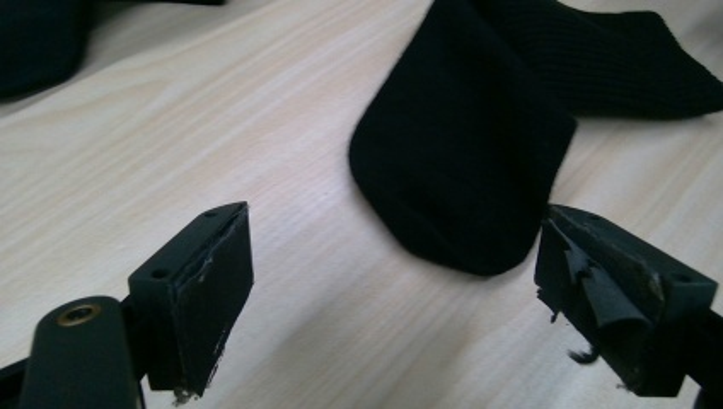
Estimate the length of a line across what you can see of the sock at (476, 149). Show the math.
True size: about 8.5 cm
Opposite edges: (381, 90), (547, 194)
Apparent size = sqrt((547 - 381)^2 + (194 - 90)^2) = 196 px
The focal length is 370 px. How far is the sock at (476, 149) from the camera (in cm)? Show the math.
Depth = focal length * true size / apparent size = 370 * 8.5 / 196 = 16.0 cm
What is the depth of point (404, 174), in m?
0.15
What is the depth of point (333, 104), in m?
0.17
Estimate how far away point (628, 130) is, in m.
0.17
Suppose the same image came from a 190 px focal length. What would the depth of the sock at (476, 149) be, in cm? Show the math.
Depth = focal length * true size / apparent size = 190 * 8.5 / 196 = 8.2 cm
